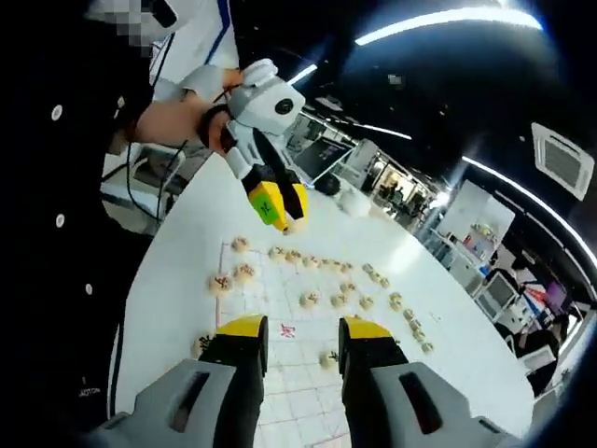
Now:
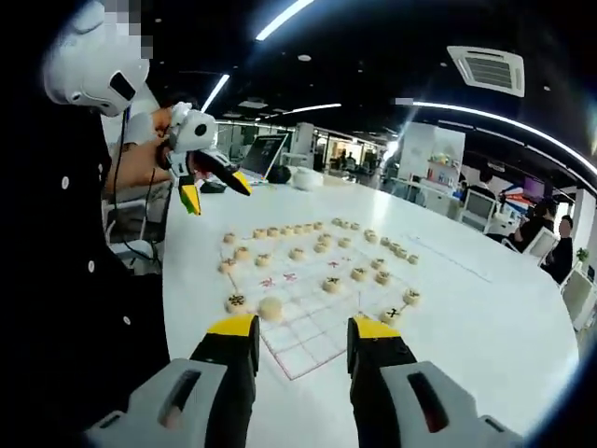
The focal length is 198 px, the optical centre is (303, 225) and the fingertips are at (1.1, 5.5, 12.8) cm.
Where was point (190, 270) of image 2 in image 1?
[178, 267]
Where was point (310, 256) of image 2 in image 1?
[322, 308]
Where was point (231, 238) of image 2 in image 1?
[241, 246]
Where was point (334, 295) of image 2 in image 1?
[327, 374]
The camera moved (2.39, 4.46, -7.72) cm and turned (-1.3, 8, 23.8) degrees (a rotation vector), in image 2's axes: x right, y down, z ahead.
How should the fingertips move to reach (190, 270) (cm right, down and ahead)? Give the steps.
Match in image 1: (178, 267)
Lens distortion: too large to triangulate
Estimated depth: about 25.5 cm
Right of the camera: about -16.9 cm
Down from the camera: about 6.7 cm
From the fingertips = (right, down, depth) - fingertips = (-16.9, 6.7, 25.5) - (1.1, 5.5, 12.8) = (-18.0, 1.2, 12.7) cm
Between the fingers? no
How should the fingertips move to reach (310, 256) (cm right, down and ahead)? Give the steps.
Match in image 1: (322, 308)
Lens distortion: too large to triangulate
Estimated depth: about 35.0 cm
Right of the camera = (x - centre x) * depth / focal length = (310 - 303) * 35.0 / 198 = 1.2 cm
Down from the camera = (y - centre y) * depth / focal length = (256 - 225) * 35.0 / 198 = 5.5 cm
From the fingertips = (right, down, depth) - fingertips = (1.2, 5.5, 35.0) - (1.1, 5.5, 12.8) = (0.1, 0.0, 22.2) cm
Between the fingers? no
